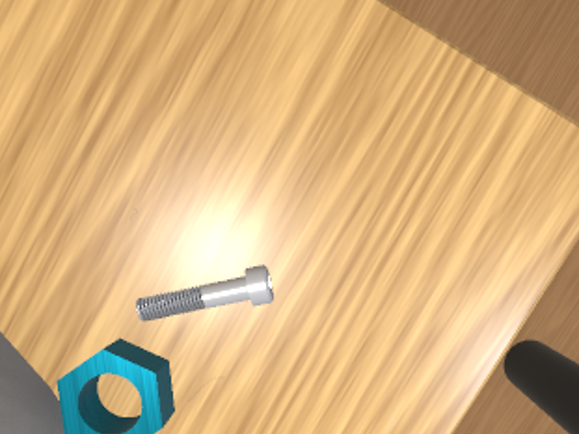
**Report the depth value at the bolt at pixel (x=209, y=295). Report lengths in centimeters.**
22.9

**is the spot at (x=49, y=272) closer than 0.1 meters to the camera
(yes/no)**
No.

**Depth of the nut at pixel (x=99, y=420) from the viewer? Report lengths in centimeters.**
23.3

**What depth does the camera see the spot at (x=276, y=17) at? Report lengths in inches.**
9.5

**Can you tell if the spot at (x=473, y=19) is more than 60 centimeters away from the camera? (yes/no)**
Yes.

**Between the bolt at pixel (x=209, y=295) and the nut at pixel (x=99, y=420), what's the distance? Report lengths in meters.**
0.069

